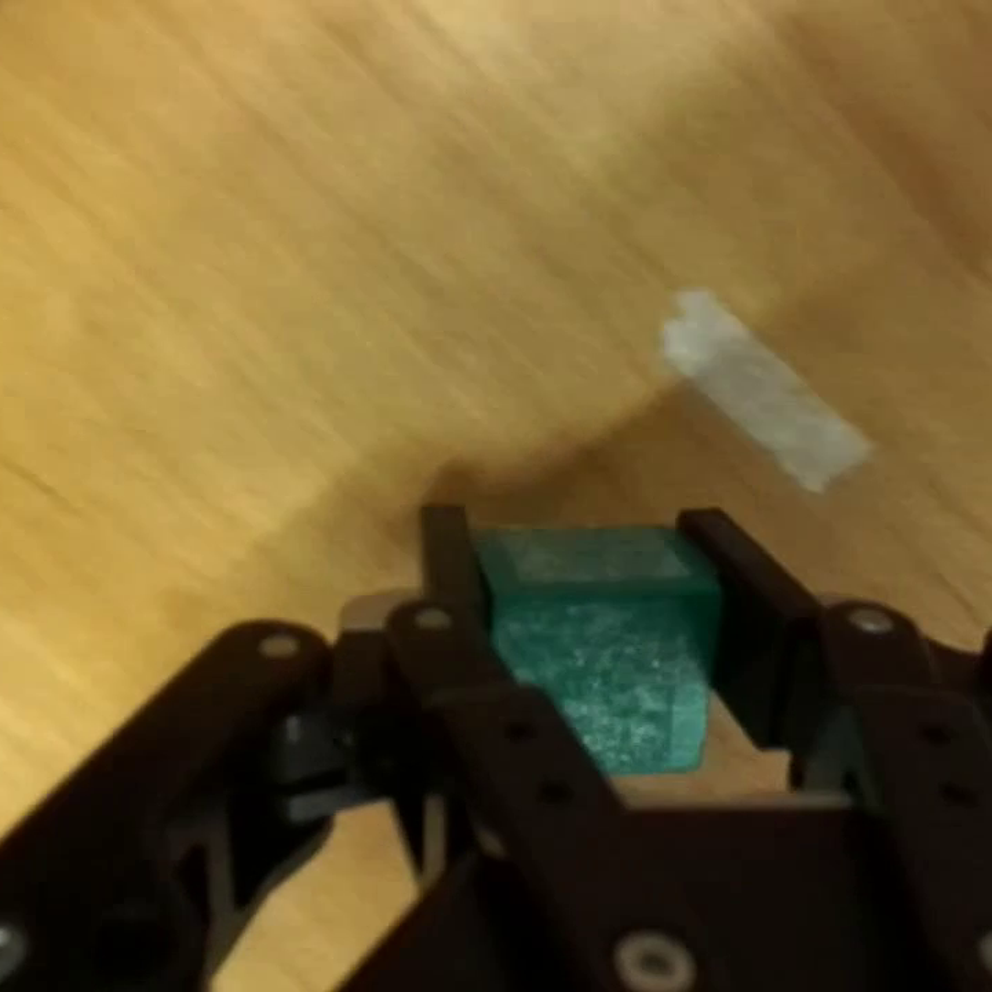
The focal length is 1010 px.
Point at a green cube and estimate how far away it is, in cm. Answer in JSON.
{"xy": [606, 662], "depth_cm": 14.6}
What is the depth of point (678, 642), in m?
0.146
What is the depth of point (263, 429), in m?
0.197
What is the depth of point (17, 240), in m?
0.194
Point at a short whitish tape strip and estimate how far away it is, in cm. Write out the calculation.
Location: (763, 396)
Endpoints: (674, 315), (845, 473)
Apparent size = sqrt((845 - 674)**2 + (473 - 315)**2) = 233 px
Real size ~ 4.1 cm
Depth = focal length * real size / apparent size = 1010 * 4.1 / 233 = 17.8 cm
